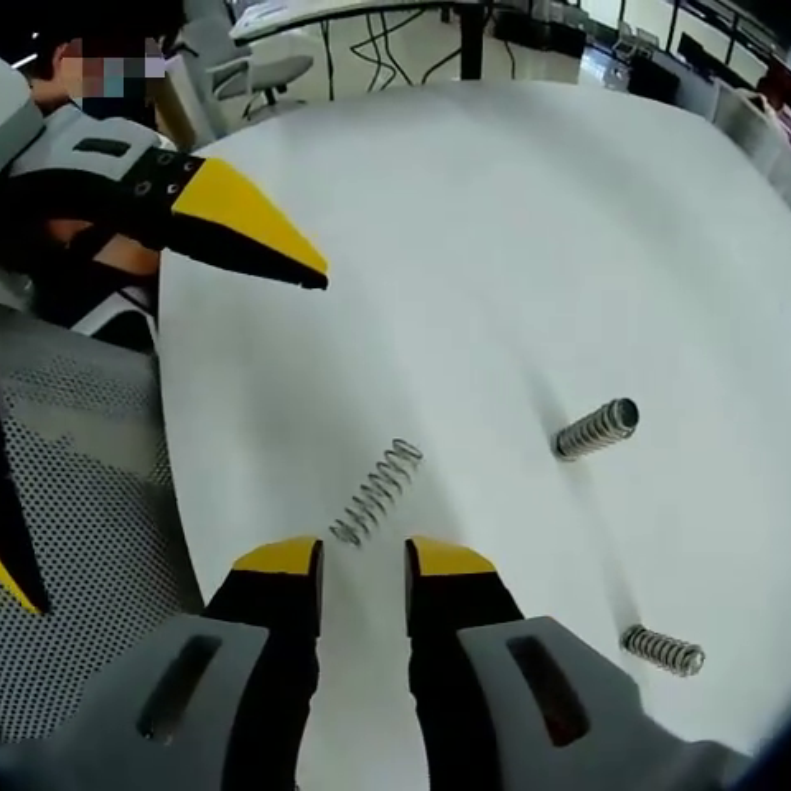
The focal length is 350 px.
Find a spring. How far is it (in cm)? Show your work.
Position in the image: (391, 477)
Endpoints: (343, 541), (412, 446)
Apparent span = sqrt((412 - 343)**2 + (541 - 446)**2) = 117 px
Physical span ~ 5.4 cm
Distance = focal length * physical span / apparent span = 350 * 5.4 / 117 = 16.2 cm
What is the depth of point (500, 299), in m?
0.18
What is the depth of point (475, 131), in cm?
25.1
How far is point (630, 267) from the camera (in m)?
0.18
